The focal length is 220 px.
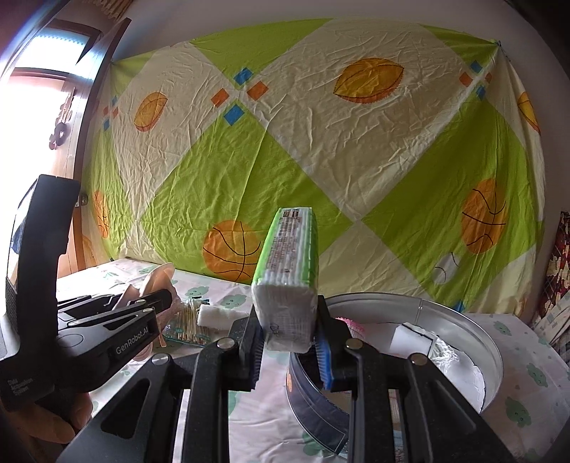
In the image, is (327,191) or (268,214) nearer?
(327,191)

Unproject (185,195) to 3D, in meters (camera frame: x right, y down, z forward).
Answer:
(-0.232, -0.114, 0.452)

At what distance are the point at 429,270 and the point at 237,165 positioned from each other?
17.54 inches

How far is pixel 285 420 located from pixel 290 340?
0.143m

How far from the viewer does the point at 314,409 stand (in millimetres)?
137

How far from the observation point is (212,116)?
1.314 feet

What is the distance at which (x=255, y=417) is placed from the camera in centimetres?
16.4

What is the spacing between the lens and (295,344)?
9.9 centimetres

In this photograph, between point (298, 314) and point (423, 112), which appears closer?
point (298, 314)

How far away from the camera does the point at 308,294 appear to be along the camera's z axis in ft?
0.262

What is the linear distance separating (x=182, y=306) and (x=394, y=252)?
0.399m

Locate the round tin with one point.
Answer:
(460, 313)

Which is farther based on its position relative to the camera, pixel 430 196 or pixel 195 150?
pixel 195 150

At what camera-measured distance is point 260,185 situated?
0.407m

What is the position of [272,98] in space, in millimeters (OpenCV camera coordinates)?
(-30, -293, 365)

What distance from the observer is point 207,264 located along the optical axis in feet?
1.606

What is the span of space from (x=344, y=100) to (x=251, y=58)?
238 millimetres

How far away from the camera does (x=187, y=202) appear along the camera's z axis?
45.5 cm
